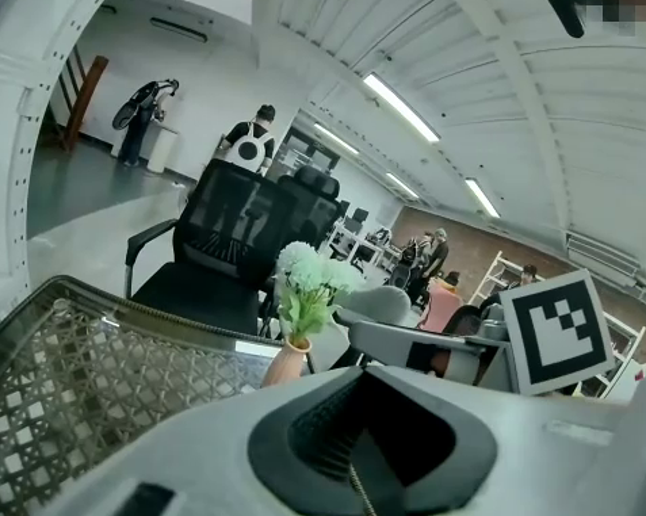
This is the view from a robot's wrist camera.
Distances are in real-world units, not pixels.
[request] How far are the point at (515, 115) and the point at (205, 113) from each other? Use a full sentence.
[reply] The distance from the point at (515, 115) to the point at (205, 113) is 449.8 cm.
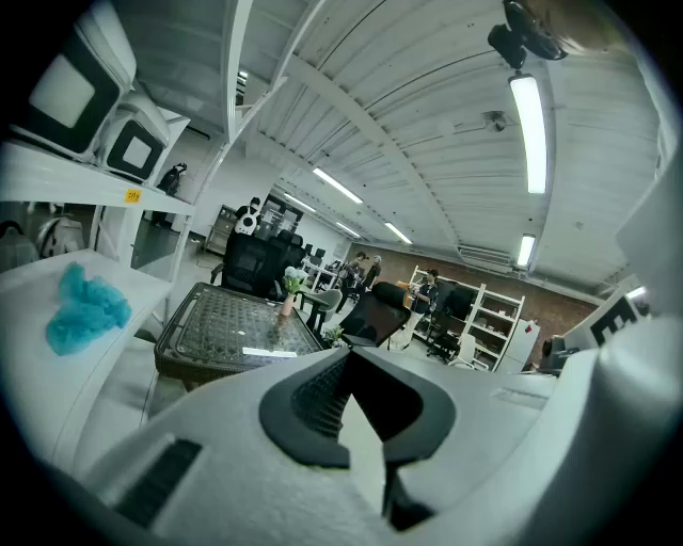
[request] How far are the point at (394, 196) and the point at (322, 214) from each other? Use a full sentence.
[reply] The distance from the point at (394, 196) to the point at (322, 214) is 271.1 cm.
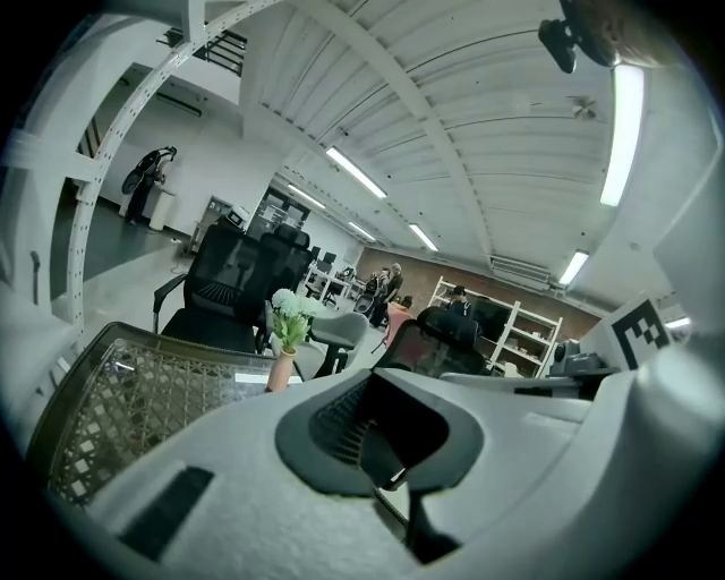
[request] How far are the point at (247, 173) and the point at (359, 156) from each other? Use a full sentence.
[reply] The distance from the point at (247, 173) to the point at (359, 156) is 252.6 cm.
